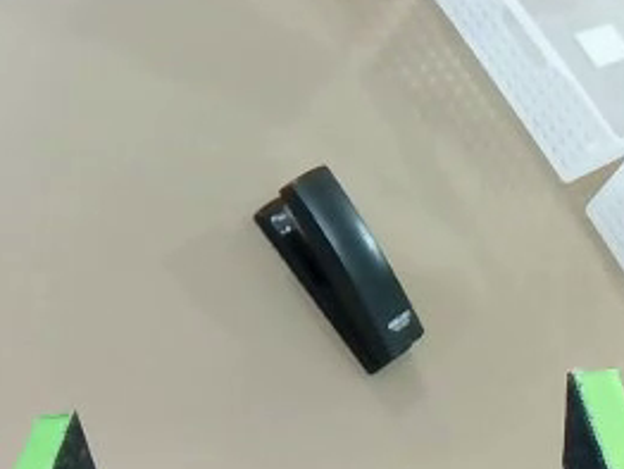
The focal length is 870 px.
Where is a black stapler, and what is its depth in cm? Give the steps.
Pixel: (310, 222)
Edges: (285, 185), (403, 350)
Span in pixels = √((403 − 285)² + (350 − 185)²) = 203 px
Actual span ≈ 11.2 cm
Depth = focal length × actual span / span in pixels = 870 × 11.2 / 203 = 48.0 cm
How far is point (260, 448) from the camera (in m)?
0.45
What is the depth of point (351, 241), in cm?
46.7
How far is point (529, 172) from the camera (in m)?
0.60
